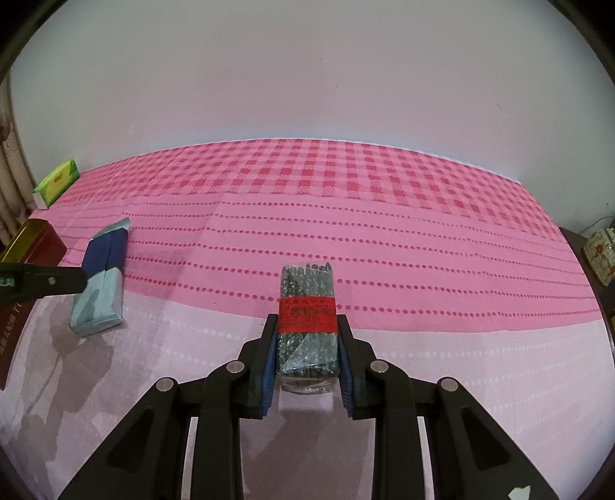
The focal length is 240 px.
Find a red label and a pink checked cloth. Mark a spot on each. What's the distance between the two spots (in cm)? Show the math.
Red label: pixel (302, 315), depth ≈ 10.2 cm
Pink checked cloth: pixel (456, 275), depth ≈ 15.9 cm
Offset across the image ≈ 12.0 cm
Depth offset = 15.9 - 10.2 = 5.7 cm
Distance = sqrt(offset across the image^2 + depth offset^2) = sqrt(12.0^2 + 5.7^2) = 13.3 cm
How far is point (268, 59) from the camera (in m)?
0.245
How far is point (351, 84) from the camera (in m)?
0.265
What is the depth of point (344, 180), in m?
0.244
